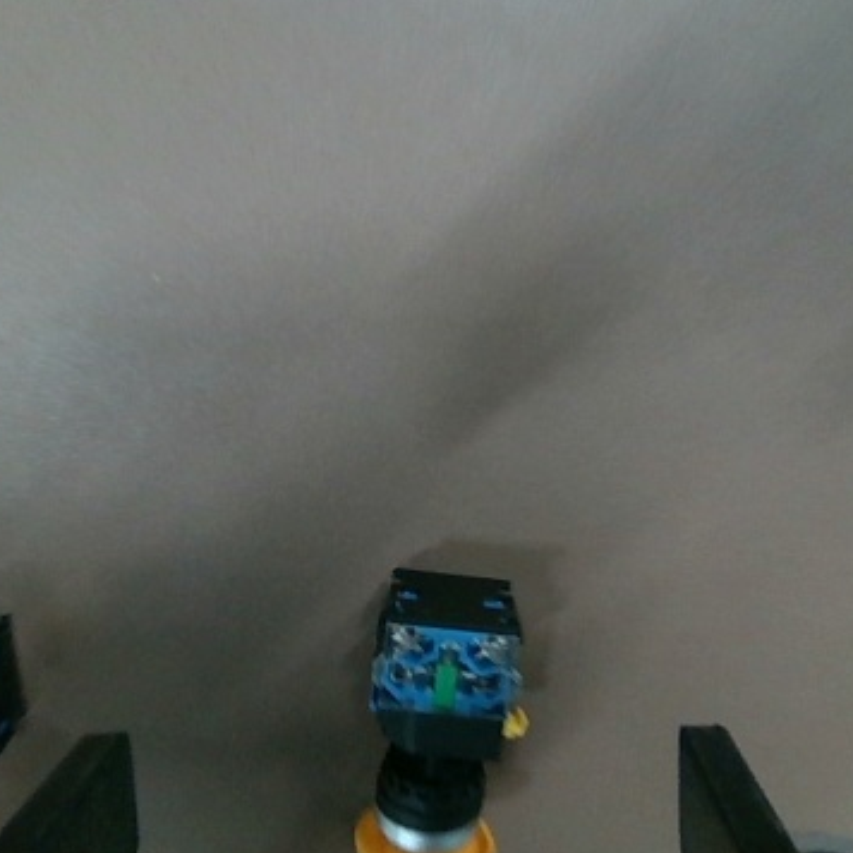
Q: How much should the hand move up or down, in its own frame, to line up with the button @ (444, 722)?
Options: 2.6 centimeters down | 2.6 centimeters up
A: 2.6 centimeters down
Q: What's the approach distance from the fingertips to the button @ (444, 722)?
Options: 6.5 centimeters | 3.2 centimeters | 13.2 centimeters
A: 6.5 centimeters
